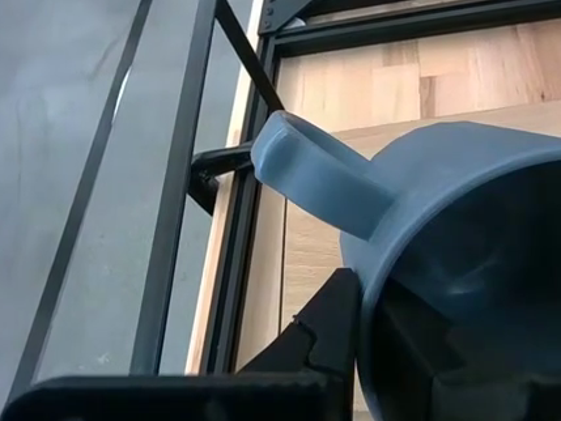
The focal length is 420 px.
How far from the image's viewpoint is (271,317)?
325mm

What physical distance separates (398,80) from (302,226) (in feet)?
0.593

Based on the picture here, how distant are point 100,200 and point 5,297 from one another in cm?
47.3

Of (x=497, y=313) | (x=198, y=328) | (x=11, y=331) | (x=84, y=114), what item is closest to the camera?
(x=497, y=313)

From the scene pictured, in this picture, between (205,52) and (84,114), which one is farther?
(84,114)

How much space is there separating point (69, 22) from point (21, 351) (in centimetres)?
167.2

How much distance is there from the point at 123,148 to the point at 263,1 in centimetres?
143.1

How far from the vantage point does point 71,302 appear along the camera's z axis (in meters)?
1.510

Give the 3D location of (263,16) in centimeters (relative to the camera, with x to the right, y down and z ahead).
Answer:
(-1.7, -20.6, 45.2)

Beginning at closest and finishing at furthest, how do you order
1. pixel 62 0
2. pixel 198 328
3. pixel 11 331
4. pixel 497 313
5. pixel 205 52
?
1. pixel 497 313
2. pixel 205 52
3. pixel 198 328
4. pixel 11 331
5. pixel 62 0

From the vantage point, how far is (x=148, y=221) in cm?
154.9

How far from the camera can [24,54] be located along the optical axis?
2303 mm

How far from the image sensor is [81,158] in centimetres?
181.2

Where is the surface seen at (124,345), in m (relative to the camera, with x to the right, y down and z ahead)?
(-0.481, 0.423, 1.363)

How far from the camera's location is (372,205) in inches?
3.73

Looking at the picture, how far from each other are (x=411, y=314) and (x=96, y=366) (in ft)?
4.908

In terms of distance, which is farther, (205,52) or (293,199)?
(205,52)

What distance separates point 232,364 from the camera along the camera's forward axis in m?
0.322

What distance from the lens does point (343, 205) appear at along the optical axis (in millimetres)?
95

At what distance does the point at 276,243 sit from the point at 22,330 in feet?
4.974

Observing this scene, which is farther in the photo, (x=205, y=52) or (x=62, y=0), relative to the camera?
(x=62, y=0)

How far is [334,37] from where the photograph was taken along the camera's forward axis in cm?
41.7

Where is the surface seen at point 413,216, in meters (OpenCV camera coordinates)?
(0.027, 0.001, 0.082)
